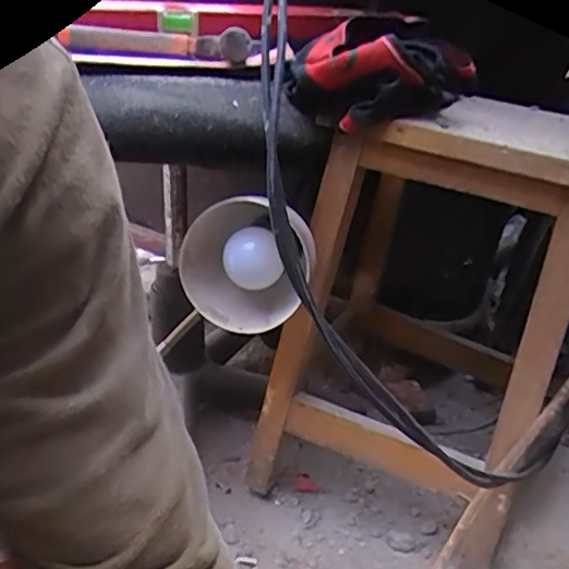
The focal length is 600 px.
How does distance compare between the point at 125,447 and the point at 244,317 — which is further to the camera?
the point at 244,317

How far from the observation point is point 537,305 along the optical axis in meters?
0.539

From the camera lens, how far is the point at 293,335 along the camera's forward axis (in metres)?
0.644

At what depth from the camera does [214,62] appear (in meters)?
0.575

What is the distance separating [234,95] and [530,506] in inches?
21.76

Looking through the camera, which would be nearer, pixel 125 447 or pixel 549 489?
pixel 125 447

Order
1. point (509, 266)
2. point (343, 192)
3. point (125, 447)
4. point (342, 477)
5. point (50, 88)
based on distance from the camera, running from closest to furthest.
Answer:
point (50, 88), point (125, 447), point (343, 192), point (342, 477), point (509, 266)

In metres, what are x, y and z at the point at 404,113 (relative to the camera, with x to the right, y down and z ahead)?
(0.103, -0.147, 0.519)

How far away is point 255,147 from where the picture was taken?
508 mm

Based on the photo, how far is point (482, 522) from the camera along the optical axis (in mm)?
630

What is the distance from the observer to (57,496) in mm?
220

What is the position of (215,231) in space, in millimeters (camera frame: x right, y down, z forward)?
(-69, -53, 604)

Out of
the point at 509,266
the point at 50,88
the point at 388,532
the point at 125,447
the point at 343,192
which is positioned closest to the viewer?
the point at 50,88

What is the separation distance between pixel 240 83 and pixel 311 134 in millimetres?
79

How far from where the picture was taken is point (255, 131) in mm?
512

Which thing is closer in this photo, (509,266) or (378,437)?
(378,437)

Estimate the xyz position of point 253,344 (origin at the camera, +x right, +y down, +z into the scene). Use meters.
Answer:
(-0.055, 0.106, 1.062)

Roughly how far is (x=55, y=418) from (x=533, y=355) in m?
0.466

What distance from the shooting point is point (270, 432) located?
2.307ft

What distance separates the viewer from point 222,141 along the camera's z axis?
493 millimetres

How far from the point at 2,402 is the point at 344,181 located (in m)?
0.411

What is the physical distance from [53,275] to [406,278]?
34.16 inches

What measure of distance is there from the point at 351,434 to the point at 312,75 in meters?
0.375
